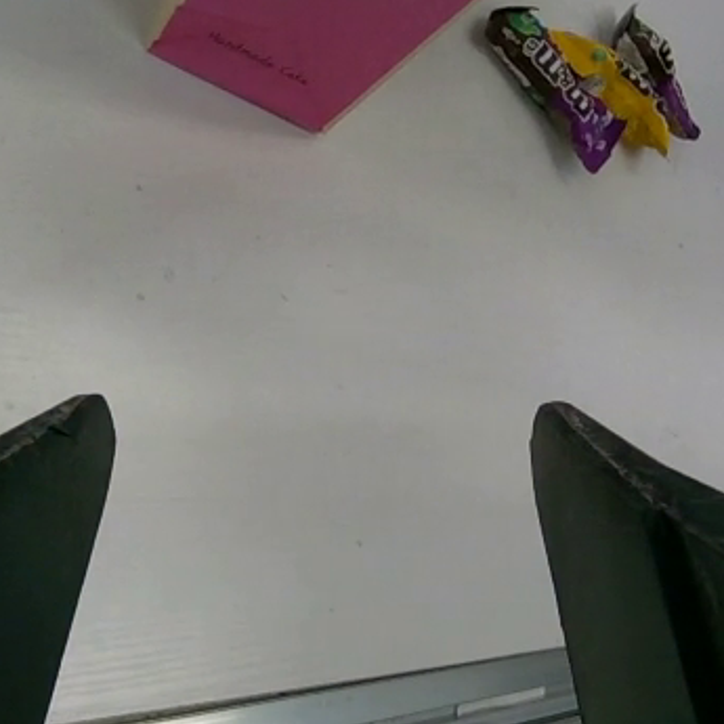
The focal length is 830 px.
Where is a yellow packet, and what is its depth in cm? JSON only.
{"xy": [622, 87], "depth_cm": 62.4}
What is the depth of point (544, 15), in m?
0.63
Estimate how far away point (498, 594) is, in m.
0.50
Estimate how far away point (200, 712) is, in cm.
38.1
